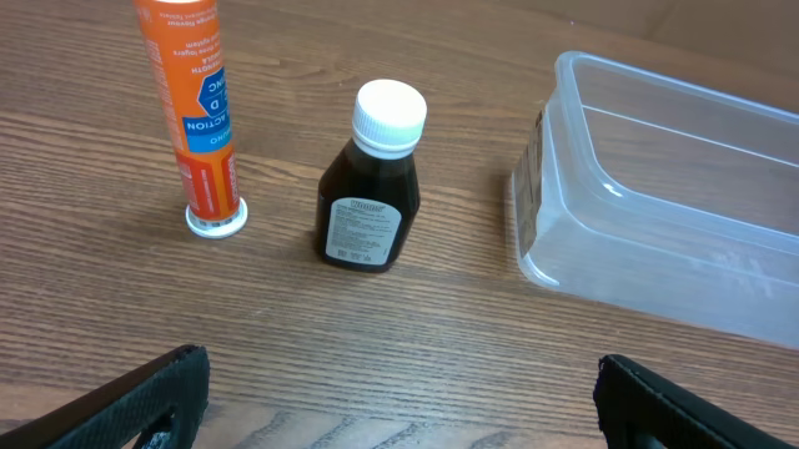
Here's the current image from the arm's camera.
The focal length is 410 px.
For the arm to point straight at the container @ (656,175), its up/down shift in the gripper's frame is 0.03 m down.
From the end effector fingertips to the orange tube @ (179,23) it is 0.14 m.
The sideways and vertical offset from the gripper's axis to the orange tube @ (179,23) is 0.08 m left and 0.07 m up.
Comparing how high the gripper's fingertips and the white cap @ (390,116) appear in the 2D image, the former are lower.
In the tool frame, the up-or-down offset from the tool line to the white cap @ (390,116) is 0.04 m up.
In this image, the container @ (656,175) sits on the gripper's right.
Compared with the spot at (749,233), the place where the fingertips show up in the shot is lower.
